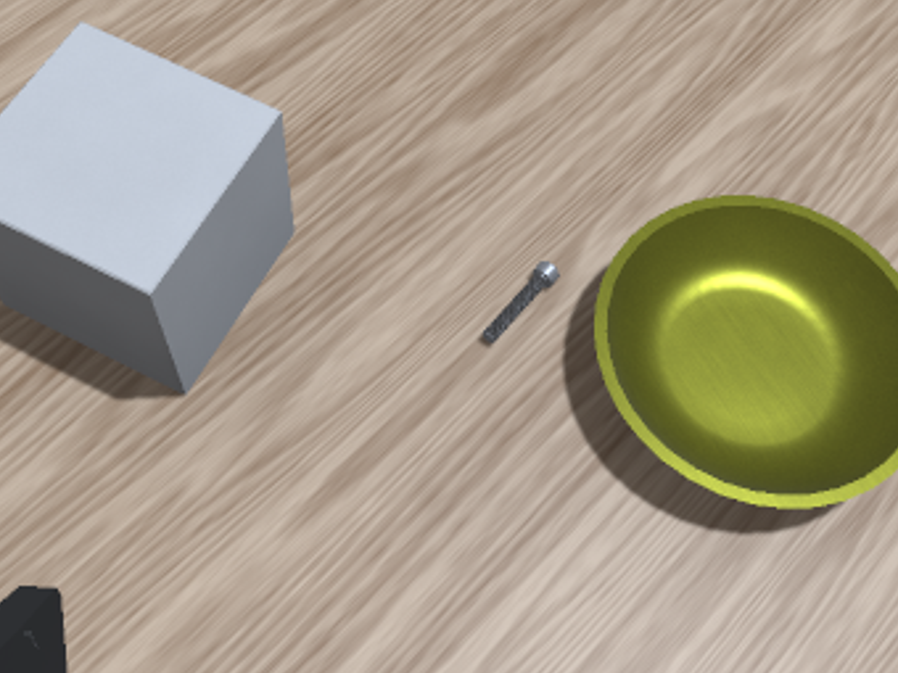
Which way, and how far, should the hand shift sideways to be centered on the block at (x=128, y=204) (cm)? Roughly is fine. Answer in JSON. Count right as positive. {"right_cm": -8}
Which way is the bowl at (x=764, y=352), left or right of the gripper jaws? Answer in JSON. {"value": "right"}
What's the approach distance from the fingertips to the block at (x=128, y=204) (cm)? Roughly is fine. Answer in JSON. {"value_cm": 12}
the depth at the bolt at (x=532, y=288) (cm)? Roughly is fine. Answer in JSON. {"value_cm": 28}
Distance from the jaw tips to the bowl at (x=764, y=352) along the approach axis (cm)? Roughly is fine. Answer in JSON. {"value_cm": 16}
